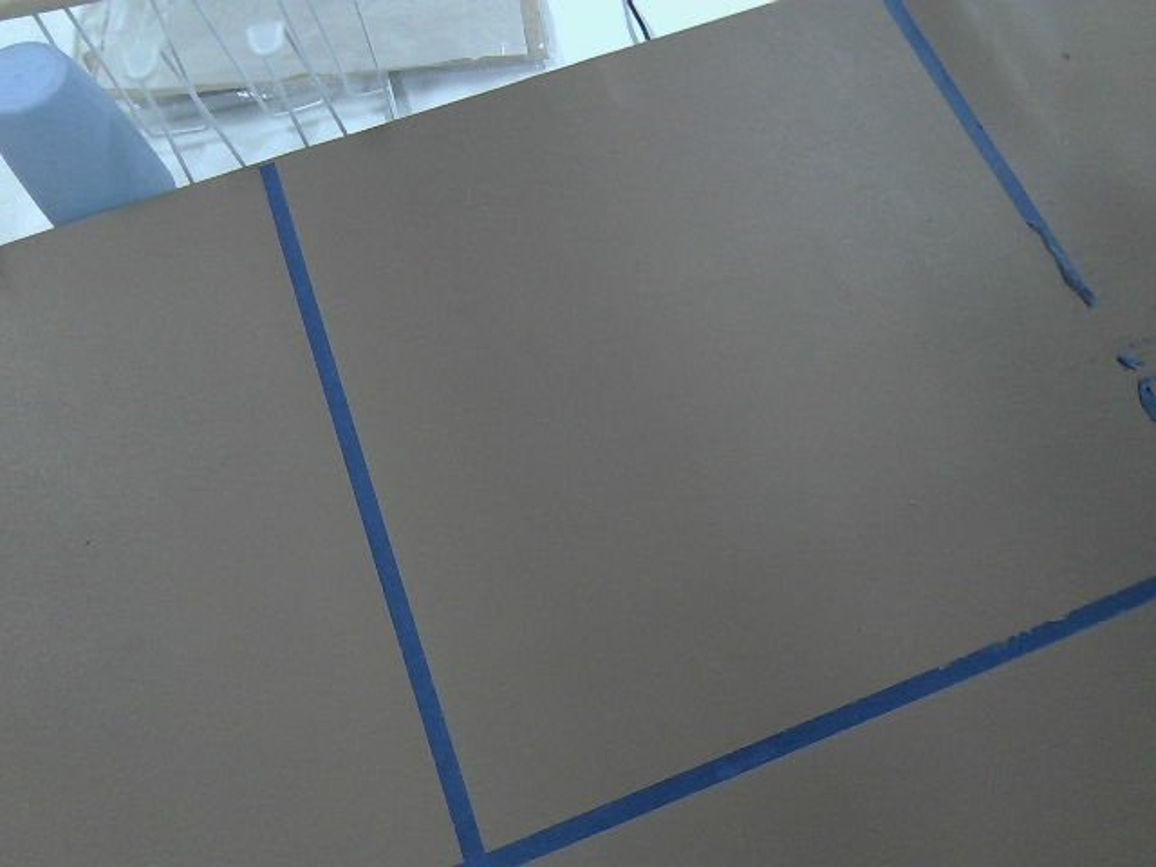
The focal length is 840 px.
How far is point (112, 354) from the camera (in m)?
0.46
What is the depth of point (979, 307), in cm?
46.2
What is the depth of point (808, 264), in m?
0.47
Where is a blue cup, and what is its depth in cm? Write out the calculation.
Pixel: (74, 145)
Edge pixels: (13, 173), (113, 99)
Apparent span = sqrt((113 - 13)^2 + (173 - 99)^2) = 124 px
True span: about 7.0 cm
Distance = focal length * true span / apparent span = 840 * 7.0 / 124 = 47.4 cm
